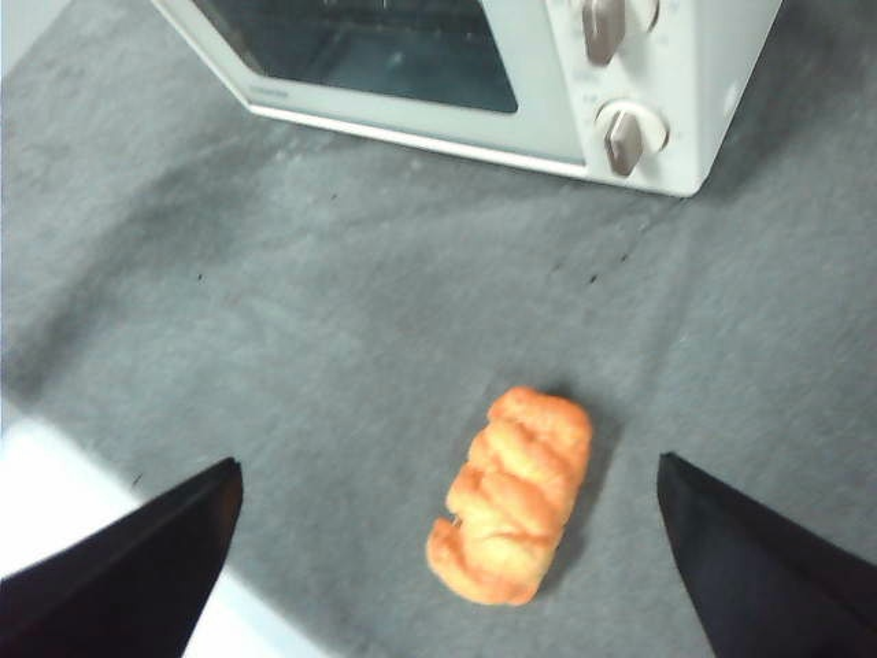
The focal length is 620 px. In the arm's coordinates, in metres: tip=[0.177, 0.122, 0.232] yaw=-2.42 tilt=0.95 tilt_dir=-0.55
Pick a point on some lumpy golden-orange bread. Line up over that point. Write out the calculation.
Lumpy golden-orange bread: at (513, 492)
Where the gripper would land: (619, 596)
Gap right in the image: about -0.038 m
Gap up in the image: about 0.043 m
Image right, in the arm's axes = (cos(yaw), sin(yaw)) = (cos(-2.42), sin(-2.42)) = (-0.751, -0.661)
Image up, in the arm's axes = (-sin(yaw), cos(yaw)) = (0.661, -0.751)
Move = gap right * image right + gap up * image up = -0.038 * (-0.751, -0.661) + 0.043 * (0.661, -0.751) = (0.057, -0.007) m
New position = tip + move = (0.177, 0.122) + (0.057, -0.007) = (0.234, 0.115) m
Distance to move = sqrt(0.057^2 + (-0.007)^2) = 0.057 m
Already lined up (within 0.02 m)? 0.057 >= 0.02, so no
